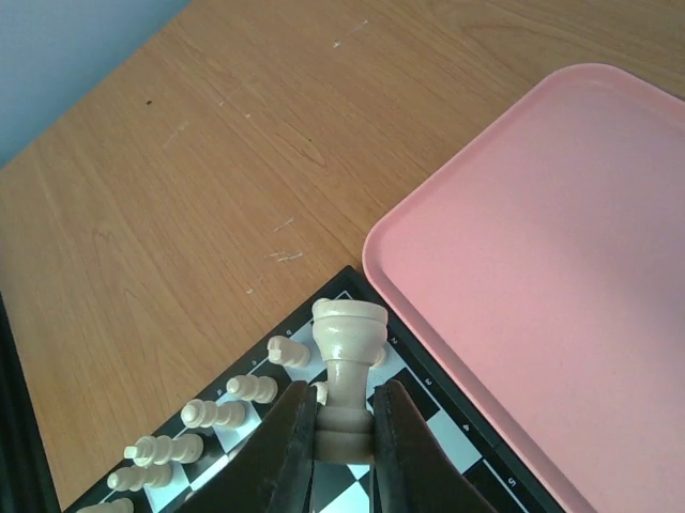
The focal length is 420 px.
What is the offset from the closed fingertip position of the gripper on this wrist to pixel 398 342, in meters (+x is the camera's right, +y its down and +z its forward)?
(0.034, 0.020, 0.166)

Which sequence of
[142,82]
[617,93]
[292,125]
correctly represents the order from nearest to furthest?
[617,93] < [292,125] < [142,82]

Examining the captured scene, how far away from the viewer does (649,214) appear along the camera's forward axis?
25.3 centimetres

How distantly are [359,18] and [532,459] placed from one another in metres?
0.386

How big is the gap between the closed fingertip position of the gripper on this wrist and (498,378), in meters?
0.182

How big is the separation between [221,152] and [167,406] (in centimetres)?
22.5

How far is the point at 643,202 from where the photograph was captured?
10.09 inches

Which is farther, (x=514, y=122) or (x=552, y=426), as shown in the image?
(x=514, y=122)

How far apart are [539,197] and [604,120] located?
70mm

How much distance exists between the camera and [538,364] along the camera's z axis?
9.60 inches

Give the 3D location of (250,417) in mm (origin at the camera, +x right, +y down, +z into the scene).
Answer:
(-60, 106, 273)

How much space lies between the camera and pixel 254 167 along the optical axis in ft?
1.219

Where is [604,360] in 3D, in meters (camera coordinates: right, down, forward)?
(0.147, 0.059, 0.234)

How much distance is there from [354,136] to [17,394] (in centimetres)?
37.8

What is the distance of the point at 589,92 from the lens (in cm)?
29.2

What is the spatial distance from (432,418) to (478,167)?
6.85 inches

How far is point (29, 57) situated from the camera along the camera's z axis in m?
0.489

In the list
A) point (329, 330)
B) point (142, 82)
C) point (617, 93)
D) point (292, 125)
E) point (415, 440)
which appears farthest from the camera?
point (142, 82)

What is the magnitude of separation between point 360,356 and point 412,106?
295mm

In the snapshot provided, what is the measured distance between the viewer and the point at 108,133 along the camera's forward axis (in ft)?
1.505

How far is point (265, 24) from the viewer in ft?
1.433

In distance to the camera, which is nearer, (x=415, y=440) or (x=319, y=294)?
(x=415, y=440)

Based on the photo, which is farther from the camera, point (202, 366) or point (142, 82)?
point (142, 82)

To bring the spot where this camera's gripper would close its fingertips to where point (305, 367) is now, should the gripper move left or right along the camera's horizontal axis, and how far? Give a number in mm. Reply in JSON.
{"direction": "left", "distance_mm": 25}

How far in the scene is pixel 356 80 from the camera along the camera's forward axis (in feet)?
1.210

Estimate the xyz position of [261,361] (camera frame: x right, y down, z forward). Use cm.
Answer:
(-5.5, 7.2, 28.5)

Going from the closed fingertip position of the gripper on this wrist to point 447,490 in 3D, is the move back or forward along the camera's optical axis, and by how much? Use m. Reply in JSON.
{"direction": "back", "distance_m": 0.042}
